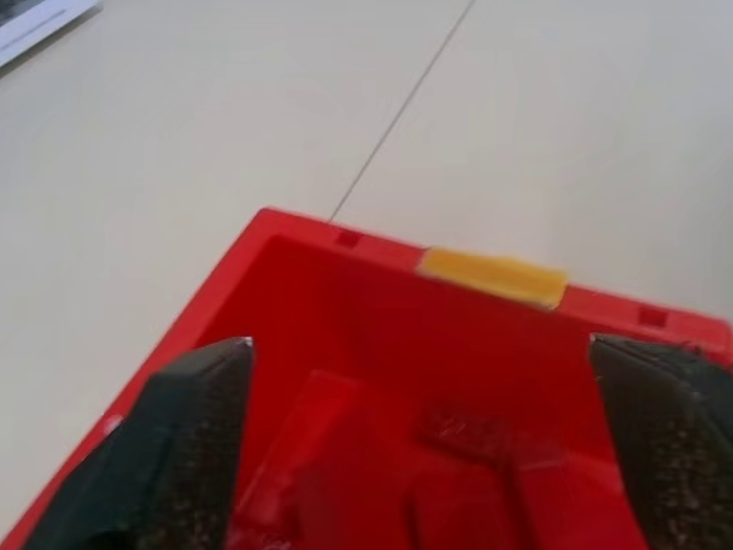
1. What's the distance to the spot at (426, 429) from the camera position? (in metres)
0.187 m.
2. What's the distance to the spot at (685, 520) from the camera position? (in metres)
0.069 m.
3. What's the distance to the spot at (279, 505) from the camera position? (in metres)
0.179 m.
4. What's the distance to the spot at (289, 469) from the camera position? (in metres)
0.189 m.
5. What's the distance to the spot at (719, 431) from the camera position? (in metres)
0.063 m.
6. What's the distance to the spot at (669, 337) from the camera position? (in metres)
0.138 m.
